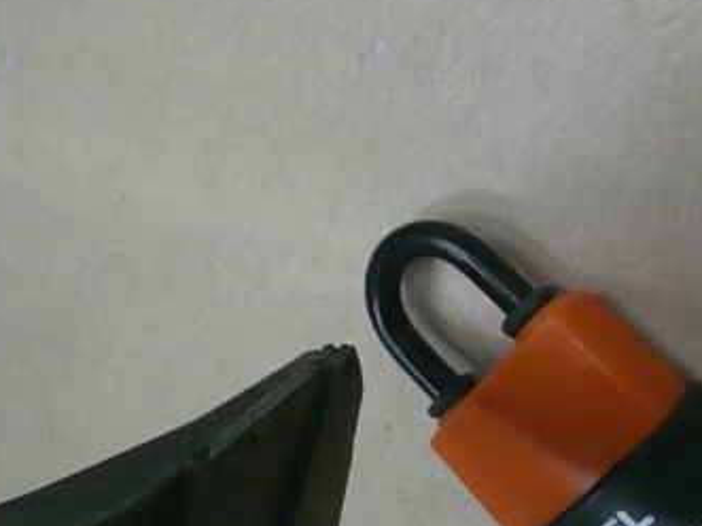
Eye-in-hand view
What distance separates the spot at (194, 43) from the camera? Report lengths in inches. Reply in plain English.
In this image, the depth of the spot at (194, 43) is roughly 7.6 inches.
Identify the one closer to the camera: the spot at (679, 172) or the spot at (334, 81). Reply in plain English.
Checking the spot at (679, 172) against the spot at (334, 81), the one with less depth is the spot at (679, 172).
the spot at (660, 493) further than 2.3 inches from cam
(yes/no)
yes
